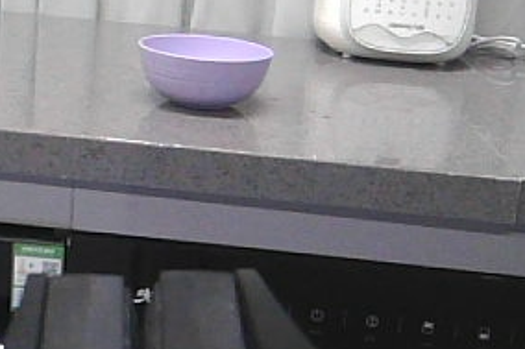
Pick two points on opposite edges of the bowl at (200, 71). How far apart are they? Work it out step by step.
True size ~ 11.5 cm
Edges: (145, 71), (267, 71)
Apparent size = 267 - 145 = 122 px
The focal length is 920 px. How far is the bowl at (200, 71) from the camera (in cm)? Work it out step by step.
Distance = focal length * true size / apparent size = 920 * 11.5 / 122 = 86.7 cm
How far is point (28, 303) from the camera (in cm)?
10.7
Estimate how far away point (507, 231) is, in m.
0.76
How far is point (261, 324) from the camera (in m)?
0.10
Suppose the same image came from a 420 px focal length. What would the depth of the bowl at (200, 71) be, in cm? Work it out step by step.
Distance = focal length * true size / apparent size = 420 * 11.5 / 122 = 39.6 cm
